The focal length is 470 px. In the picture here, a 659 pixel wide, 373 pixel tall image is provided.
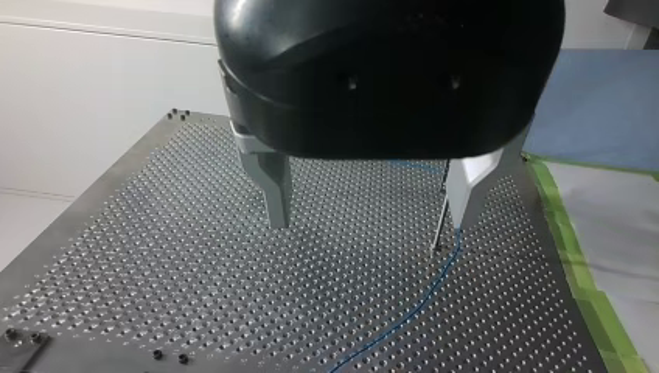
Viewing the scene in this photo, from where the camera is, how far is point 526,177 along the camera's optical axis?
0.974 m

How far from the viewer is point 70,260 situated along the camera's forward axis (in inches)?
25.91

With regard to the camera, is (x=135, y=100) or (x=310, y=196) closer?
(x=310, y=196)

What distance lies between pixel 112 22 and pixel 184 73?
28.7 cm

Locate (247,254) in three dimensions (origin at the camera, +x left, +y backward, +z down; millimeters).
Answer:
(129, -701, 78)

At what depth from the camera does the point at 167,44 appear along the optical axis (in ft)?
4.917

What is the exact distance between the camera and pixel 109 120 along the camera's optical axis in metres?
1.675

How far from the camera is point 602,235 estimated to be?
2.727 ft

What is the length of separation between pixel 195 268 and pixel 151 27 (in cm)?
116.2

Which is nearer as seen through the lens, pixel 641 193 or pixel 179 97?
pixel 641 193

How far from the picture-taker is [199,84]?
5.116ft

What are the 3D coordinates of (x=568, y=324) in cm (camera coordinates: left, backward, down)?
(-31.3, -63.6, 16.5)

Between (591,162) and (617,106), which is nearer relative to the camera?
(591,162)

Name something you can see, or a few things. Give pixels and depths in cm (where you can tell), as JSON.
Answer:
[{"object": "thin upright metal post", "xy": [443, 212]}, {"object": "perforated steel table", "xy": [156, 257], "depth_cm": 68.0}, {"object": "thin blue cable", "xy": [425, 300]}]

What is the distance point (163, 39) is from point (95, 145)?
51.8 centimetres

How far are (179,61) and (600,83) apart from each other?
4.105ft

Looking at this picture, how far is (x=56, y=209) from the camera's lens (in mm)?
1882

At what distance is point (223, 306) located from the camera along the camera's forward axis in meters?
0.610
